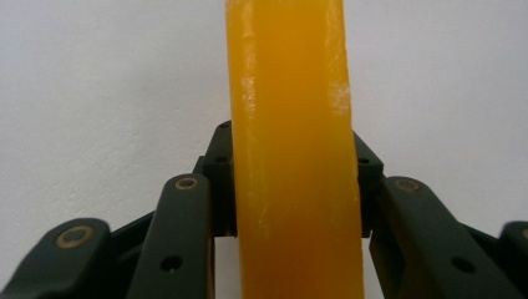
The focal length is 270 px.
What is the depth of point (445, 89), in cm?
13.2
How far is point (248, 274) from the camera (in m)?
0.074
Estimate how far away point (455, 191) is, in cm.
12.8
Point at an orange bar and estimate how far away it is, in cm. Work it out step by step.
Position in the image: (295, 165)
Endpoints: (234, 152), (354, 145)
Span in the image = √((354 - 234)² + (152 - 145)²) = 120 px
Physical span ≈ 3.4 cm
Distance from the camera = focal length × physical span / span in the image = 270 × 3.4 / 120 = 7.7 cm
